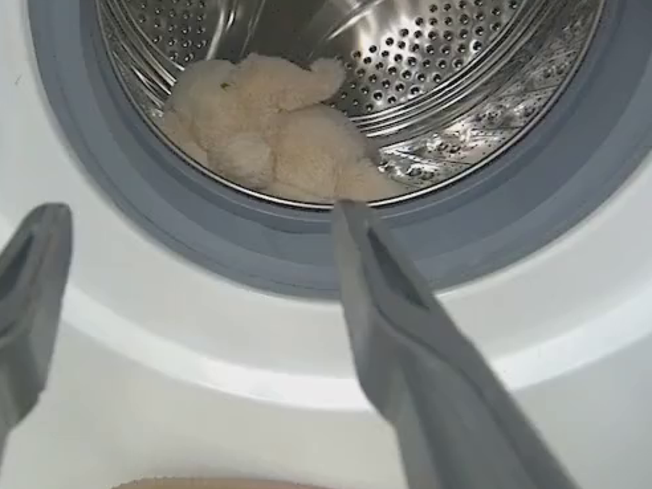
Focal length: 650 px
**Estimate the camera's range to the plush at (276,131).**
22 inches

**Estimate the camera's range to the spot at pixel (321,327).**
17 inches

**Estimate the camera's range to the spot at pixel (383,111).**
24 inches

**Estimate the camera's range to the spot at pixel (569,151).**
15 inches

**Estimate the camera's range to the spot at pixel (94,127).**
14 inches

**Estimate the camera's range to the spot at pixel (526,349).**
18 inches

